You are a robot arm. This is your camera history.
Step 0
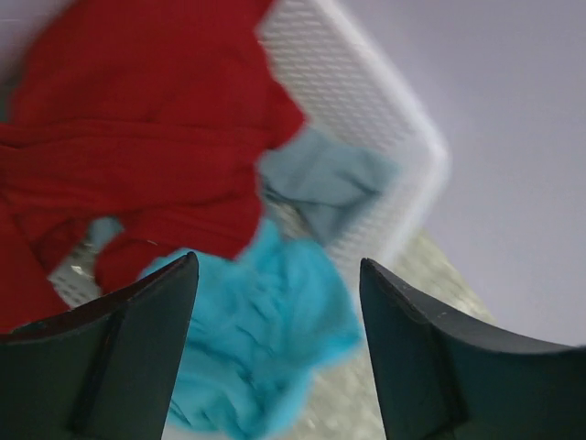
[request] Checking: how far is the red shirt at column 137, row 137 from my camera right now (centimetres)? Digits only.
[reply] 23.5
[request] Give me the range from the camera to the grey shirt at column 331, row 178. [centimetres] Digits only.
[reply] 37.6
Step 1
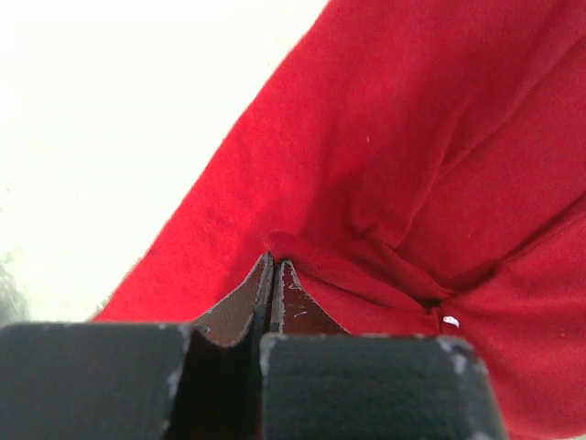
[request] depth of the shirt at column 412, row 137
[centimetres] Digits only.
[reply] 17.0
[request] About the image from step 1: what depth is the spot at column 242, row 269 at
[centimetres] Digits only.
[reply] 21.1
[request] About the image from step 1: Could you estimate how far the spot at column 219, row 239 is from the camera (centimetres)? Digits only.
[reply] 20.7
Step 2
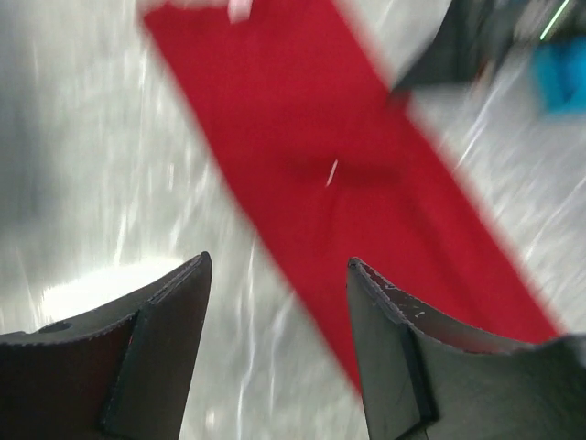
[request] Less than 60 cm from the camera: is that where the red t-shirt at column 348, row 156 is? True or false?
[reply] true
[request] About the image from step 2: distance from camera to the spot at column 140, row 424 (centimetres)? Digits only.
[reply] 8.4
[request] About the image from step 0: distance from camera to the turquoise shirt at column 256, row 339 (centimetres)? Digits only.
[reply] 28.4
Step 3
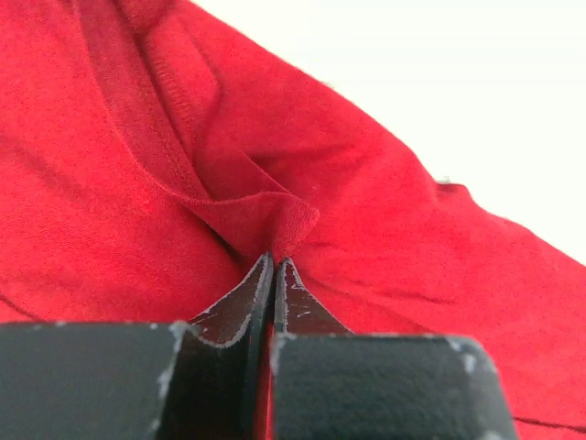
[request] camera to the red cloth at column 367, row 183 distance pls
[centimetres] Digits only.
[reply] 19.7
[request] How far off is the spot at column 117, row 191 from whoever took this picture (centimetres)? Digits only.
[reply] 16.5
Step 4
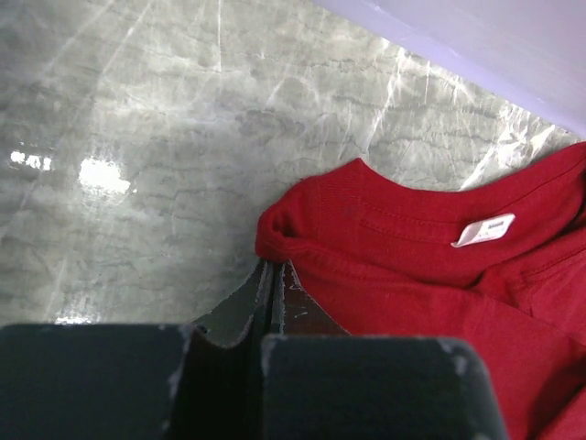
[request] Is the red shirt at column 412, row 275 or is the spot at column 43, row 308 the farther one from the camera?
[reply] red shirt at column 412, row 275
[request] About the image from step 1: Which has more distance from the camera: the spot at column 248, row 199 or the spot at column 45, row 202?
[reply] spot at column 45, row 202
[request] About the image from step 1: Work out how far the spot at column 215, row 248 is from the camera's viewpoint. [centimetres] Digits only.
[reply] 20.9
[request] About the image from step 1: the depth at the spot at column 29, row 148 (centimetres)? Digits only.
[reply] 21.9
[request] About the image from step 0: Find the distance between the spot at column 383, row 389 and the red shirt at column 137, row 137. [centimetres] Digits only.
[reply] 20.9
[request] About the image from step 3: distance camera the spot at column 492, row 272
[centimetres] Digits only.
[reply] 24.5
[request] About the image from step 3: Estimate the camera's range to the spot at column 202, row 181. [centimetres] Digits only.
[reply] 18.3
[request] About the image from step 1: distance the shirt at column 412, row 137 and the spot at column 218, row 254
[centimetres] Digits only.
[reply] 12.3
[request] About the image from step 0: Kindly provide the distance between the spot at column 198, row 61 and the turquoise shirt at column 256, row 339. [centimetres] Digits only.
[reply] 21.0
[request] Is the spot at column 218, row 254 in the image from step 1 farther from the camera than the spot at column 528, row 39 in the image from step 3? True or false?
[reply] false
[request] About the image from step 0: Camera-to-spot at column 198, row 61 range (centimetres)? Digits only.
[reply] 24.2
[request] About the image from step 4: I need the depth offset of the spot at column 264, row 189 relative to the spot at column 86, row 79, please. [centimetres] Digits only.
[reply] 2.6
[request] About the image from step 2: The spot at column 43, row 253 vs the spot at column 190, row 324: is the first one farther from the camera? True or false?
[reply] true
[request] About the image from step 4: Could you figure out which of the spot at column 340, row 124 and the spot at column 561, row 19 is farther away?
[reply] spot at column 561, row 19
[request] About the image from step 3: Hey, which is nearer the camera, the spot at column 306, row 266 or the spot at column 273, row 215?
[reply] spot at column 273, row 215
